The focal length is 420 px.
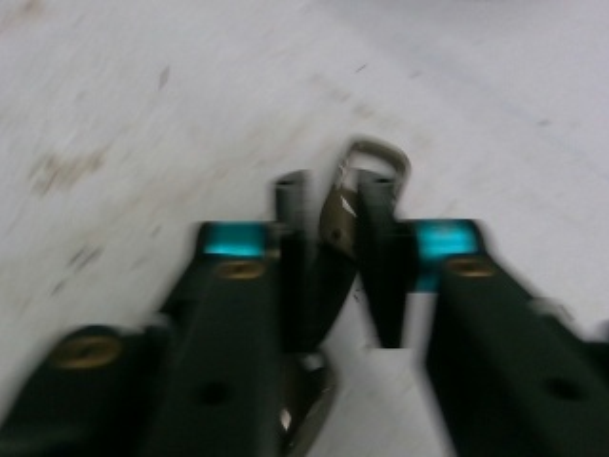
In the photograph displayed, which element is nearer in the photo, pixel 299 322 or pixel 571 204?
pixel 299 322

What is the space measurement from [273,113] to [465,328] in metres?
0.101

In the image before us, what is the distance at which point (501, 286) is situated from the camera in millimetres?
72

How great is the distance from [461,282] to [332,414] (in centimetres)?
5.1

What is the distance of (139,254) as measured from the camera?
0.117 meters

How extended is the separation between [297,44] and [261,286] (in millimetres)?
117

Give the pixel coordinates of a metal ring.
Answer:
(377,153)

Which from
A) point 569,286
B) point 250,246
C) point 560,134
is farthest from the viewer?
point 560,134

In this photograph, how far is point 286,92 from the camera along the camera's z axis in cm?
14.6

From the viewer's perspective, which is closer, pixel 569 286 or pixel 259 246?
pixel 259 246

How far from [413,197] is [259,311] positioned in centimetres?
8.4

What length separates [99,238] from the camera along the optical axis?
0.118 meters

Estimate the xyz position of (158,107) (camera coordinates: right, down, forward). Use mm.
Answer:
(-49, -41, 138)

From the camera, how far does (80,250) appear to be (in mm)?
116

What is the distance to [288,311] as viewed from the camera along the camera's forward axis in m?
0.086

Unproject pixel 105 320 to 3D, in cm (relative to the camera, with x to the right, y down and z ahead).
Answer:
(-5.3, 2.5, 10.9)

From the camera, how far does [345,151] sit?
138 millimetres

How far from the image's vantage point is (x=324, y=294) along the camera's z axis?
102 millimetres
